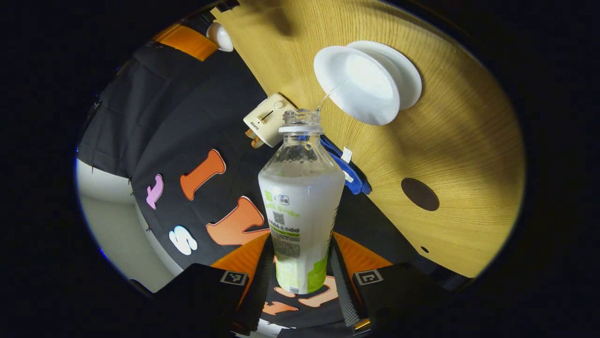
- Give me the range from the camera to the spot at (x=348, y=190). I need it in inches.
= 21.8
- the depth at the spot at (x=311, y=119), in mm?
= 101
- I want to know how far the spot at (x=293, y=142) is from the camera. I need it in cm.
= 10.2
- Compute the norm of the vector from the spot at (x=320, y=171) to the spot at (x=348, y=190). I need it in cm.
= 50.1
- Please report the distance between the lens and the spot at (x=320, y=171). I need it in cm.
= 9.3
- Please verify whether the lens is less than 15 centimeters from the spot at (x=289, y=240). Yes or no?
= yes
